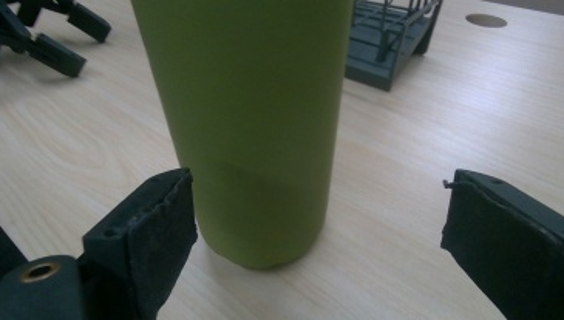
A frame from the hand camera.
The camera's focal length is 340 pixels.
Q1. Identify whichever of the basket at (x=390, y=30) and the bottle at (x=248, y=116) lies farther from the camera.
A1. Probably the basket.

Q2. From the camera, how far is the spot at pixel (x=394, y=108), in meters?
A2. The depth is 0.278 meters.

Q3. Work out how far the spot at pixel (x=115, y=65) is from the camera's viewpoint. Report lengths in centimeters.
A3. Approximately 34.2 centimeters.

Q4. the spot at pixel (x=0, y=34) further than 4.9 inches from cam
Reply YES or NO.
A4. YES.

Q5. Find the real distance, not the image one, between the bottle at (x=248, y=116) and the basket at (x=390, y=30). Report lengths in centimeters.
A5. approx 22.8 centimeters

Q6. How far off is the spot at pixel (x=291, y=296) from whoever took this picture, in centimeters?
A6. Approximately 16.1 centimeters.

